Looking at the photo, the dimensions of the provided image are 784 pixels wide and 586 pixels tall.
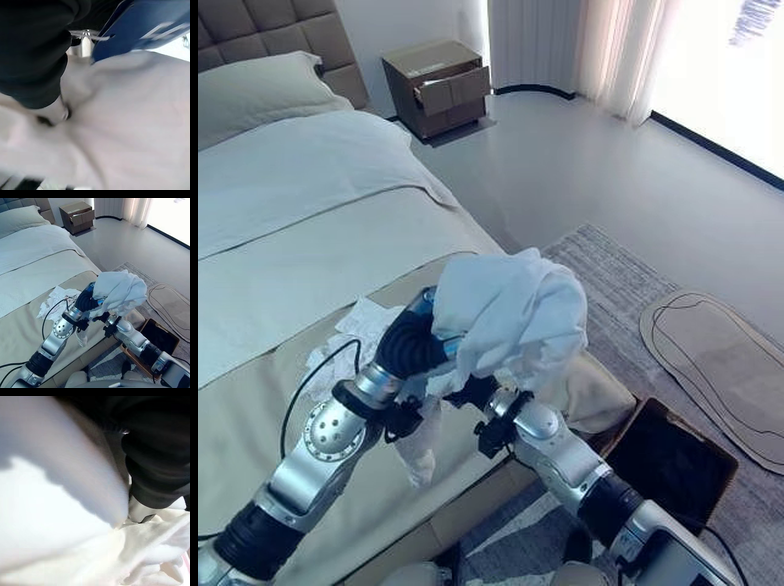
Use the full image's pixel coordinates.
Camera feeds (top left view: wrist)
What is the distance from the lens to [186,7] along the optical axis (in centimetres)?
17.7

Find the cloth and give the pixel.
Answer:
(142, 118)

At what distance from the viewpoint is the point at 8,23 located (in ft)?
0.237

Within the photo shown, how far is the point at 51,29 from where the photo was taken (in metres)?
0.094

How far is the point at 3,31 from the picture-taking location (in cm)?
7.5

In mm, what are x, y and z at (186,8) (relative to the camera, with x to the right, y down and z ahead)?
(118, -112, 181)

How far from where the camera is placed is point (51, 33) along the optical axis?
9.6 cm

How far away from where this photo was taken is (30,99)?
0.376 ft

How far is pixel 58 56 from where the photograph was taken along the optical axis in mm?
107

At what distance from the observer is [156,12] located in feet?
0.544
